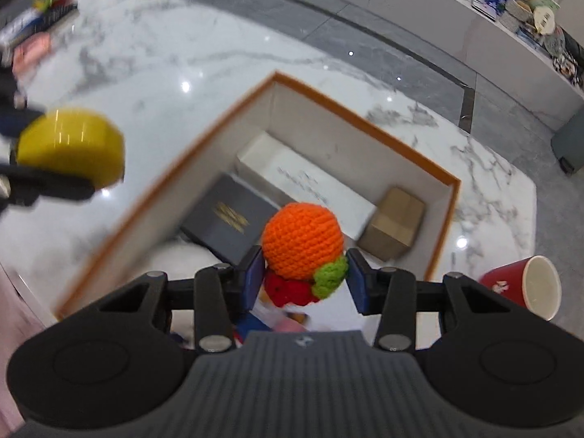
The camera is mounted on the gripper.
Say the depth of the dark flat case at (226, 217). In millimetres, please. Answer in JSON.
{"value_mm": 282}
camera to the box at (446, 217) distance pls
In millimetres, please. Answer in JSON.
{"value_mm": 247}
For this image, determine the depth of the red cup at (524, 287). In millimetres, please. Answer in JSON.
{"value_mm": 244}
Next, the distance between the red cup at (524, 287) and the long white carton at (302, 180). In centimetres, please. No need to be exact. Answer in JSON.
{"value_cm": 27}
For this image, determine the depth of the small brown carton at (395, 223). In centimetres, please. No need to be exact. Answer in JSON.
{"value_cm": 29}
